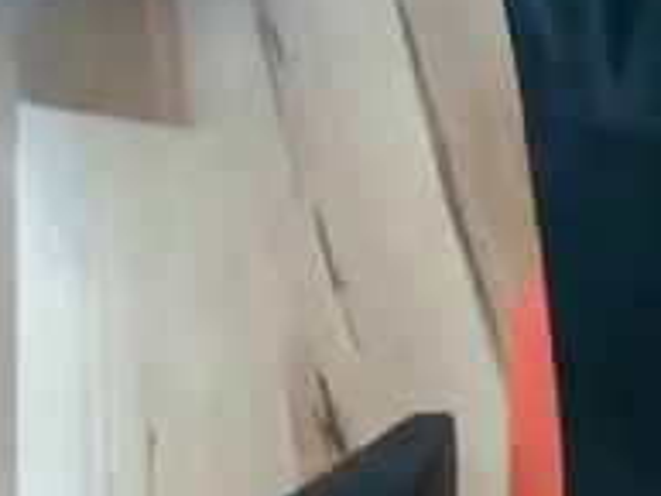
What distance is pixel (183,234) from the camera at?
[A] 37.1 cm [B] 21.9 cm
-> [B] 21.9 cm
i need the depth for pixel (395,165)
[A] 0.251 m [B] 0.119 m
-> [A] 0.251 m
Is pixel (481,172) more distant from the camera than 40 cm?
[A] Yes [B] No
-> [B] No
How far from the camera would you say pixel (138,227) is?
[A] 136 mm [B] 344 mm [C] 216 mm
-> [C] 216 mm
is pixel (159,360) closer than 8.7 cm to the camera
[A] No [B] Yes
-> [A] No
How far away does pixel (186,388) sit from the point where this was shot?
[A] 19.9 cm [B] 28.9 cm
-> [A] 19.9 cm
